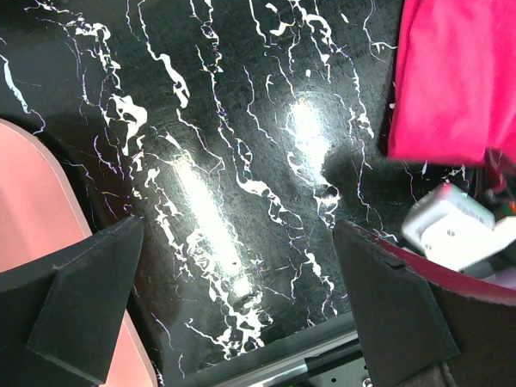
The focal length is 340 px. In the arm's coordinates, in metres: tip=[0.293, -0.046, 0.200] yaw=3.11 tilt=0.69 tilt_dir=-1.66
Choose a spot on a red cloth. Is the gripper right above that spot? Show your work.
Red cloth: at (456, 68)
Where the gripper would land: (231, 170)
Gap right in the picture ≈ 0.204 m
Gap up in the picture ≈ 0.098 m
Picture right, in the arm's axes = (cos(yaw), sin(yaw)) = (cos(3.11), sin(3.11)) = (-1.000, 0.032)
Picture up, in the arm's axes = (-sin(yaw), cos(yaw)) = (-0.032, -1.000)
Move = gap right × picture right + gap up × picture up = 0.204 × (-1.000, 0.032) + 0.098 × (-0.032, -1.000) = (-0.207, -0.091) m
Goal = tip + move = (0.293, -0.046) + (-0.207, -0.091) = (0.086, -0.137) m
Length of the move = √((-0.207)² + (-0.091)²) = 0.226 m
Lined up (within 0.02 m)? 0.226 ≥ 0.02, so no
